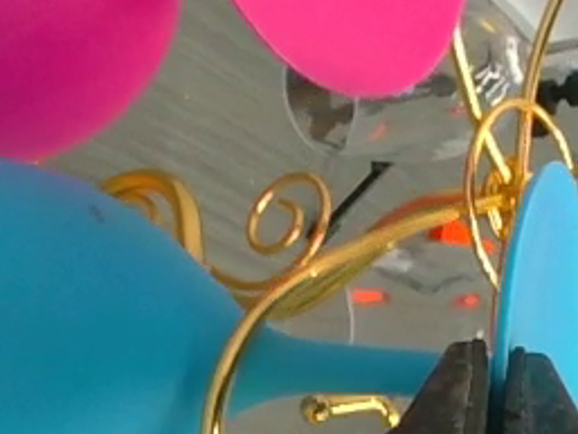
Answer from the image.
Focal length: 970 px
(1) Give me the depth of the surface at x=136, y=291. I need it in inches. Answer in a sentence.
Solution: From the lens, the surface at x=136, y=291 is about 7.1 inches away.
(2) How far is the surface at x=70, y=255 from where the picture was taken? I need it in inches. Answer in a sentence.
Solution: Relative to the camera, the surface at x=70, y=255 sits at a depth of 7.1 inches.
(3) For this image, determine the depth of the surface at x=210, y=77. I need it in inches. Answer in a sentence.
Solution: From the viewpoint of this photo, the surface at x=210, y=77 is 24.2 inches away.
